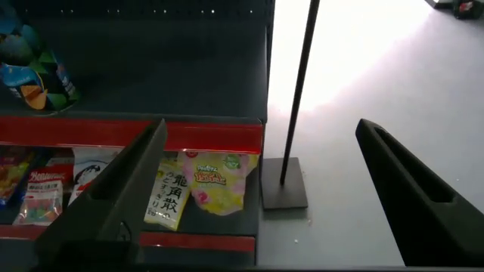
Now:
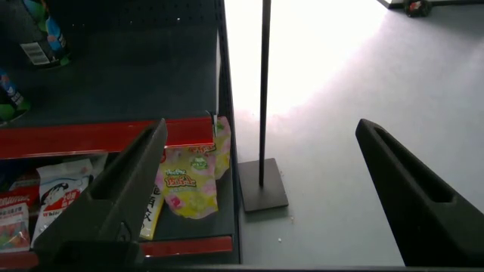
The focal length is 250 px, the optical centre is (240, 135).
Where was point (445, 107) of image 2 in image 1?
out of view
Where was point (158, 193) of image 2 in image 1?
[185, 185]
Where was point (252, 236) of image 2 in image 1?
[269, 234]
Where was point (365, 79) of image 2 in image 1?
[401, 83]
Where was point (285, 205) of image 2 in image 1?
[304, 206]
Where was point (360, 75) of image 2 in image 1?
[395, 78]
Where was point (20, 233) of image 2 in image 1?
[55, 208]
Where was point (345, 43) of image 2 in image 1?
[382, 42]
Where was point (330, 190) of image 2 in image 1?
[353, 196]
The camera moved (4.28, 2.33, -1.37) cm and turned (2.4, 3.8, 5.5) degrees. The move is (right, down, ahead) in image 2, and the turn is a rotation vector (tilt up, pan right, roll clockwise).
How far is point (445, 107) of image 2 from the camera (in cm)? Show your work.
In image 1: out of view, so can't triangulate
Depth by eye ≈ 158.1 cm
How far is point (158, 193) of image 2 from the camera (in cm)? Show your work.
In image 1: (185, 185)
Lens distortion: small
Corrected for the turn = (185, 185) rotated by (-2.4, -3.8, -5.5) degrees = (172, 203)
Shift in x = 172 − 158 = 14 px
Pixels from centre = 172 − 240 = -68 px
Depth = (focal length × move right − pixels from centre × move ahead) ÷ shift = (250 × 4.28 − (-68) × (-1.37)) ÷ 14 = (1070 − 93.16) ÷ 14 = 976.84 ÷ 14 = 69.8 cm
